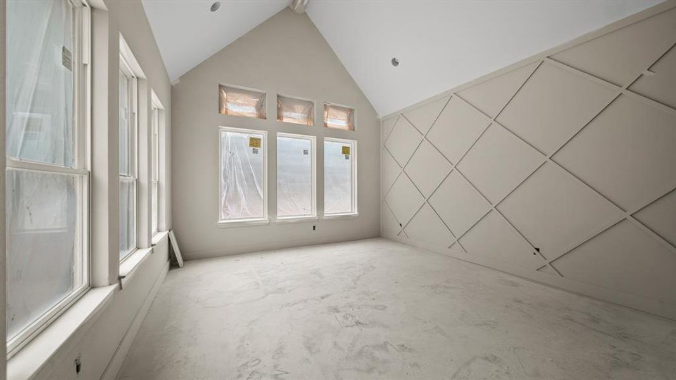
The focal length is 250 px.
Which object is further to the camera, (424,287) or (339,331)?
(424,287)

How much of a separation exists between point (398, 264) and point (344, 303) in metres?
1.41

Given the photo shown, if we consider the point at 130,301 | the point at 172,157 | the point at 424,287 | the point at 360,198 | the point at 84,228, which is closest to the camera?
the point at 84,228

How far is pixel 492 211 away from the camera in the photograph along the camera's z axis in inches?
134

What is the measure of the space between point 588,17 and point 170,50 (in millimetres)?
4416

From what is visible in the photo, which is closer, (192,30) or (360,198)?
(192,30)

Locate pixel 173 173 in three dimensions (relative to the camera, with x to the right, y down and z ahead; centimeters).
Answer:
(-239, -24, 364)

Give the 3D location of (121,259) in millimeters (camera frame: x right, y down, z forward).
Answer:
(-1651, 535, 1919)

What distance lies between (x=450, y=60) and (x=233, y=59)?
330cm

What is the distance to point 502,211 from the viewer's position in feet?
10.8

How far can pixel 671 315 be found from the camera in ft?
6.89

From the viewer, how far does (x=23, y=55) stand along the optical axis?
3.17 feet

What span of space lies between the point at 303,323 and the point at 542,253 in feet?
9.19

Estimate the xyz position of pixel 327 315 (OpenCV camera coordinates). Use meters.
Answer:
(-0.09, 1.06, 2.14)

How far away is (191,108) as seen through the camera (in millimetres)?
3742

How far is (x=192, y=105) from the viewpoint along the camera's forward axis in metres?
3.75

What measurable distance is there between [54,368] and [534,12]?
4343 mm

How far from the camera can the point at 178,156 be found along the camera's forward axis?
145 inches

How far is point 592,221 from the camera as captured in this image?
2.54 m

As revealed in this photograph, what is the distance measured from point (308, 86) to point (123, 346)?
4.25m

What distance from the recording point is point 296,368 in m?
1.52

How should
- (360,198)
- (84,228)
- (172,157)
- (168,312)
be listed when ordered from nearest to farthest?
(84,228)
(168,312)
(172,157)
(360,198)

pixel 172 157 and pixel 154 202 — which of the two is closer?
pixel 154 202
